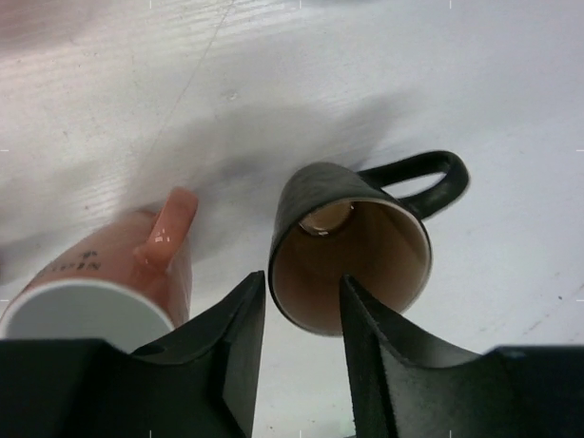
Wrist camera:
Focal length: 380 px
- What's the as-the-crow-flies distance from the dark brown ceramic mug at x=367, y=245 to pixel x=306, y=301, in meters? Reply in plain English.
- Looks like 0.047 m.
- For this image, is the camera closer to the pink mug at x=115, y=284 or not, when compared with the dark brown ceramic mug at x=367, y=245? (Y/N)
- Y.
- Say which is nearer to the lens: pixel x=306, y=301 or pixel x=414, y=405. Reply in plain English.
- Pixel x=414, y=405 is the nearer one.
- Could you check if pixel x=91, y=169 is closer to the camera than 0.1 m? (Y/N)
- N.
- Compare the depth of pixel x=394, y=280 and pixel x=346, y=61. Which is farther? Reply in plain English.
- Pixel x=346, y=61, by depth.
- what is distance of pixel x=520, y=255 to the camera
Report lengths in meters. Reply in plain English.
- Maybe 0.252 m.
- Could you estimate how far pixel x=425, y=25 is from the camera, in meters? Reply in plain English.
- It's 0.184 m away.
